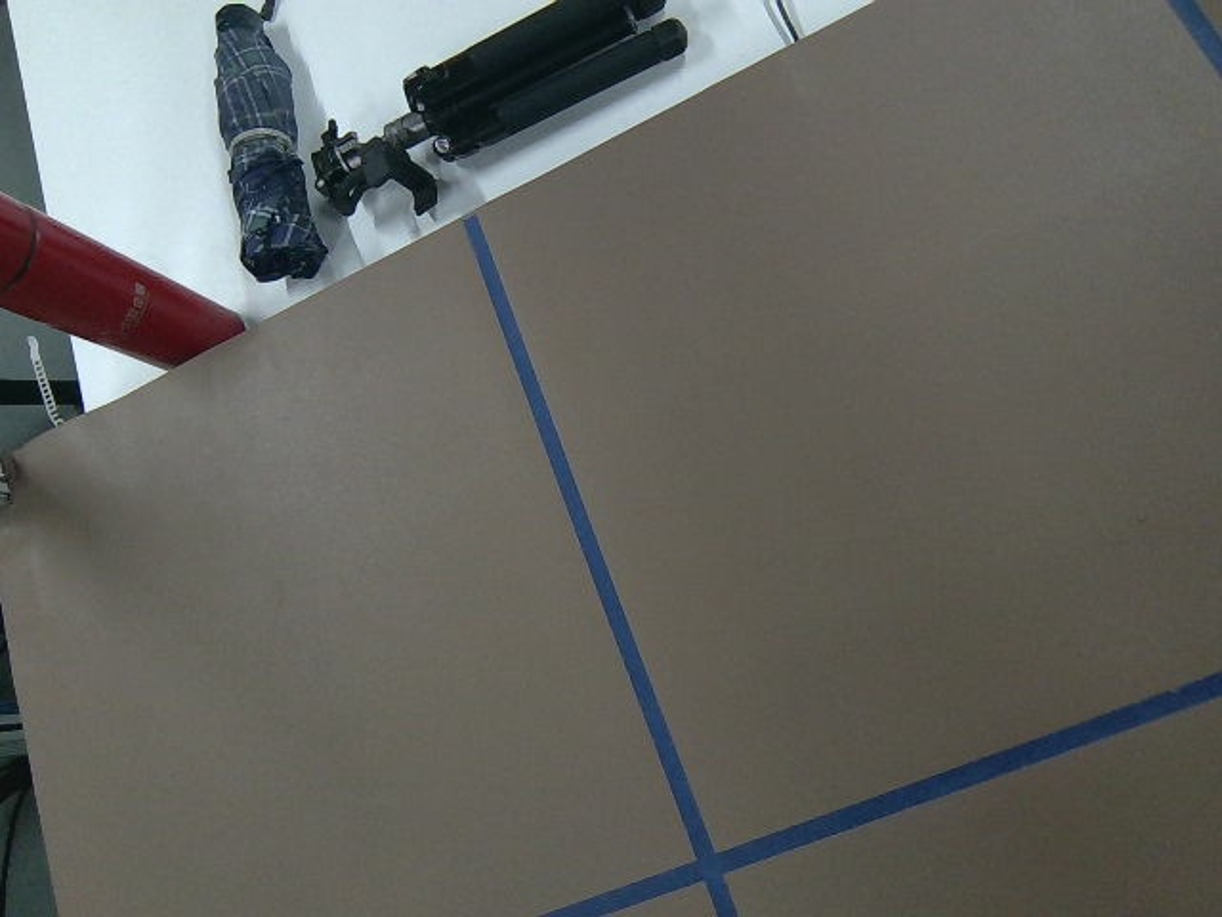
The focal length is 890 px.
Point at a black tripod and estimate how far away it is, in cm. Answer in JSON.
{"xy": [516, 77], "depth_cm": 63.6}
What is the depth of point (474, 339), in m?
0.542
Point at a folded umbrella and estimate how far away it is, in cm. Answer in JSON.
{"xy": [264, 144], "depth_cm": 68.4}
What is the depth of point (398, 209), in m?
0.690
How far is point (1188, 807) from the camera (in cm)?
39.8
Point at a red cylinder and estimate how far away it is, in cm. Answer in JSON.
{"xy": [96, 297], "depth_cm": 57.4}
